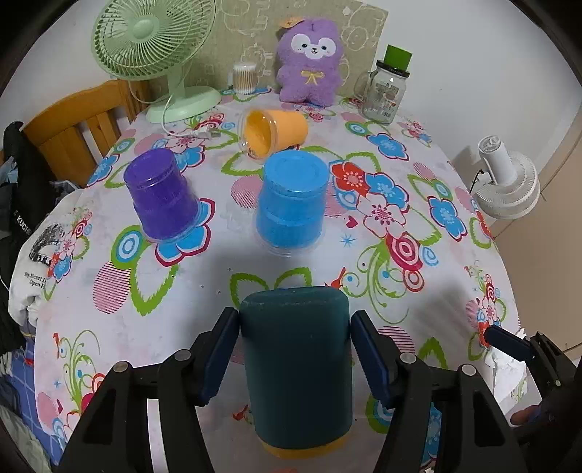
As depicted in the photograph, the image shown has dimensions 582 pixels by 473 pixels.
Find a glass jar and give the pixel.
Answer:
(386,91)

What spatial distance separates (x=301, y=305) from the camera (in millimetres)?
108

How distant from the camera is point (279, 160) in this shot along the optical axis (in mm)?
170

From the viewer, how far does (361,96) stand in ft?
1.285

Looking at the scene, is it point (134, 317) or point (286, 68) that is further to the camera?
point (286, 68)

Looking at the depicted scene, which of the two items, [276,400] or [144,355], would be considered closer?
[276,400]

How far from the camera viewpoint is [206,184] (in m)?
0.255

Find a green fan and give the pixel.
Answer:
(160, 55)

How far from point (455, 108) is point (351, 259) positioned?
679mm

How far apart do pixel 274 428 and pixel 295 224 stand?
152 mm

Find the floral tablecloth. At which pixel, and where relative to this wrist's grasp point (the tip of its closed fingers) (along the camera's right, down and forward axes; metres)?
[382, 255], offset (0.098, -0.033, 0.101)

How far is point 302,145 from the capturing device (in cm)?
31.4

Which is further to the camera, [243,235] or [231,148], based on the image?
[231,148]

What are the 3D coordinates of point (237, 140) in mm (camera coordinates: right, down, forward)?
(-86, -175, 307)

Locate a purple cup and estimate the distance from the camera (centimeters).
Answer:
(160,197), 16.9 centimeters

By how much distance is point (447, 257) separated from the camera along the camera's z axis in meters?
0.243

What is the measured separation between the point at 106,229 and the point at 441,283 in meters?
0.417

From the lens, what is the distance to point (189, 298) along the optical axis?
0.187 meters

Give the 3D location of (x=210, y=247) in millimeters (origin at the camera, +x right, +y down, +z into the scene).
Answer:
(-84, -7, 214)

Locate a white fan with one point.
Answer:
(509, 182)

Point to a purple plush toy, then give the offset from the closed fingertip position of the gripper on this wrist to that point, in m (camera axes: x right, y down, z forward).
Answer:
[309,62], offset (0.033, -0.410, 0.187)

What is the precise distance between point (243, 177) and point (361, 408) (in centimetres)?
28.3

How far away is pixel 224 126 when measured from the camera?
1.077 ft
